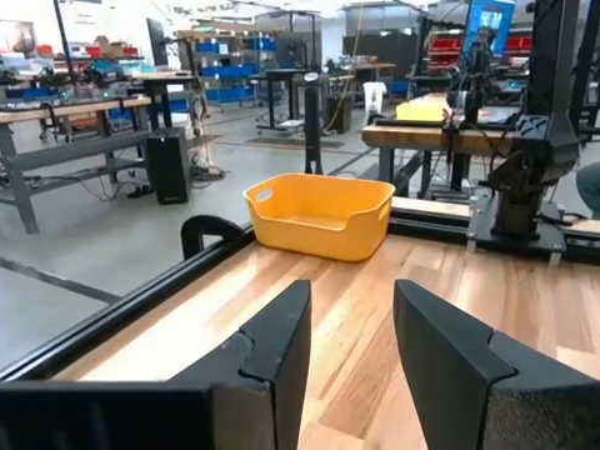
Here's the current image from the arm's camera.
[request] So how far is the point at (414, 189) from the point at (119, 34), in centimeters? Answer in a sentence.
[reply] The segment joining the point at (414, 189) and the point at (119, 34) has a length of 412 centimeters.
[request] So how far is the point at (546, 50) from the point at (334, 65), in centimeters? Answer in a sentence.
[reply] The segment joining the point at (546, 50) and the point at (334, 65) has a length of 543 centimeters.
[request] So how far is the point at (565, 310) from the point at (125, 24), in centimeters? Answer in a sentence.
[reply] The segment joining the point at (565, 310) and the point at (125, 24) has a length of 543 centimeters.
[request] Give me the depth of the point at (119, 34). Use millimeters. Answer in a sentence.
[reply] Measured from the camera, the point at (119, 34) is 4749 millimeters away.
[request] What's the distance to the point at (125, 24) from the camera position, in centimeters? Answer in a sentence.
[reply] Along the camera's viewing axis, the point at (125, 24) is 473 centimeters out.
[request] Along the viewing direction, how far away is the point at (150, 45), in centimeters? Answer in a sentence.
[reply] Seen from the camera, the point at (150, 45) lies at a depth of 430 centimeters.
